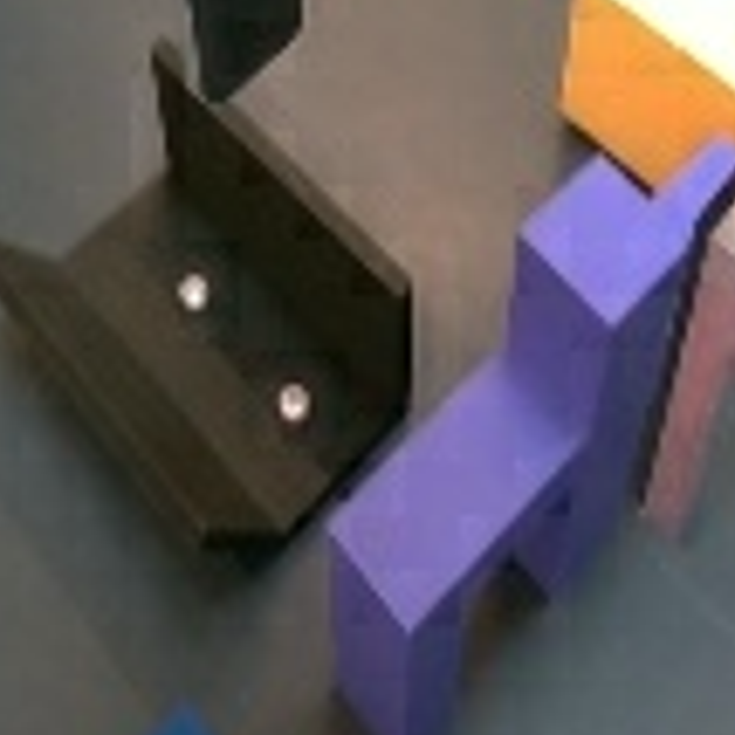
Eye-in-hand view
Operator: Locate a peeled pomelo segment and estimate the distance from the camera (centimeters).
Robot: I don't see the peeled pomelo segment anywhere in the frame.
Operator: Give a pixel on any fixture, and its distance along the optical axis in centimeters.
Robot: 202,340, 36.6 cm
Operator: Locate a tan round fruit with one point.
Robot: I don't see any tan round fruit in this image.
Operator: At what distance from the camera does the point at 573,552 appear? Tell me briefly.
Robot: About 31.6 cm from the camera.
